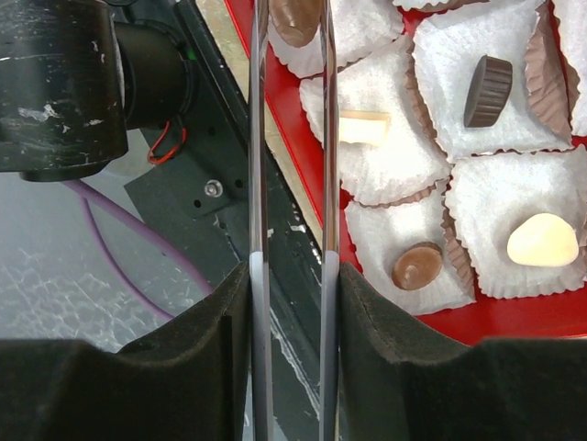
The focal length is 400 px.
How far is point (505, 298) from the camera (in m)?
0.240
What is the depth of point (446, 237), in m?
0.228
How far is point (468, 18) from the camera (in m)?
0.198
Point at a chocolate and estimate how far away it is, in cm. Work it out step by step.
Position in the image: (491, 82)
Opposite edges: (479, 126), (498, 59)
Apparent size = √((498 - 479)² + (126 - 59)²) = 70 px
True size ≈ 3.3 cm
Depth = focal length × true size / apparent size = 400 × 3.3 / 70 = 18.9 cm
